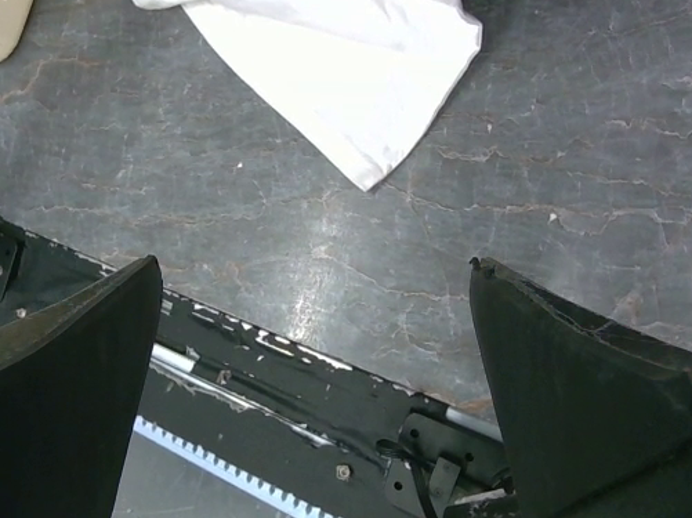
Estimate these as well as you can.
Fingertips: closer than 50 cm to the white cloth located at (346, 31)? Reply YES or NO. YES
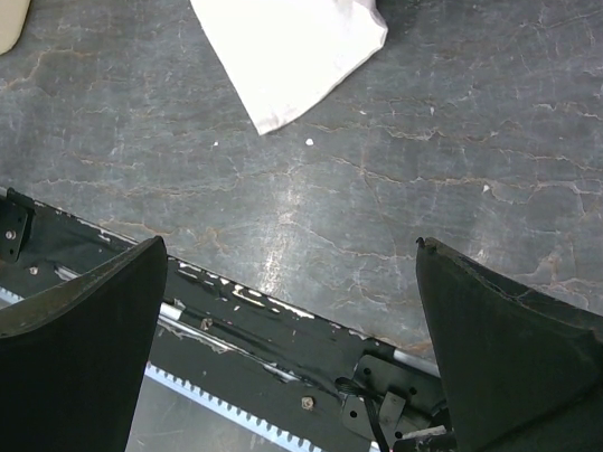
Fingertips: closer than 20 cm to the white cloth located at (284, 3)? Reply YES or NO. NO
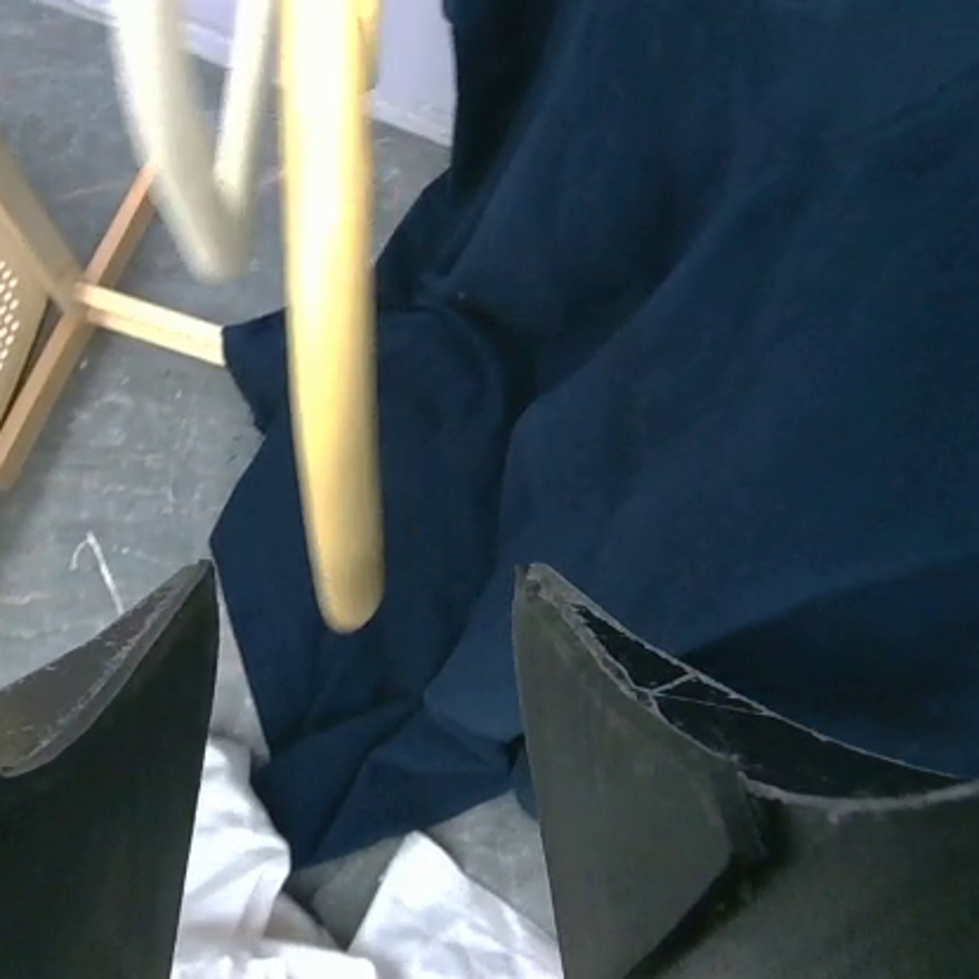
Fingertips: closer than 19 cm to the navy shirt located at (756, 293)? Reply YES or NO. YES
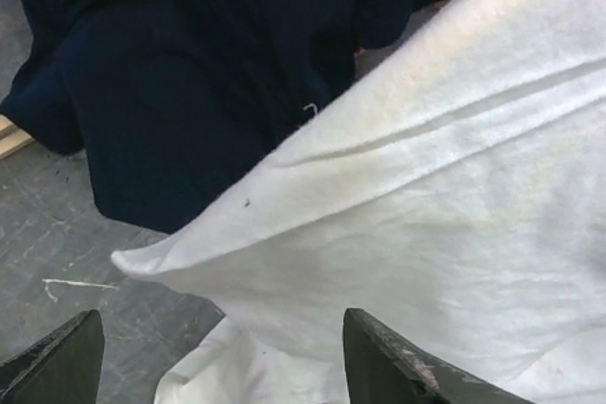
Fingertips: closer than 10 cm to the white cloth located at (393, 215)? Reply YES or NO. YES
